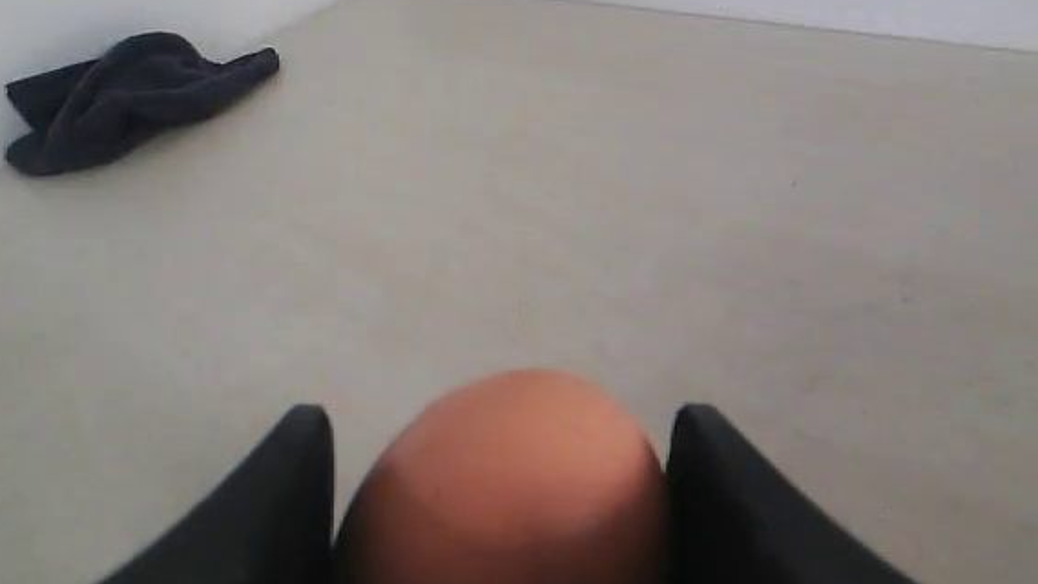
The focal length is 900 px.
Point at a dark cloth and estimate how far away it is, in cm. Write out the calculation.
Pixel: (132, 95)
Edge pixels: (117, 43), (153, 137)
Size in the image = sqrt((153 - 117)^2 + (137 - 43)^2) = 101 px
True size: about 7.9 cm
Distance from the camera = focal length * true size / size in the image = 900 * 7.9 / 101 = 70.4 cm
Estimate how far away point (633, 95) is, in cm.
55.7
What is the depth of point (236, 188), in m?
0.596
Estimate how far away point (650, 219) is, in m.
0.437
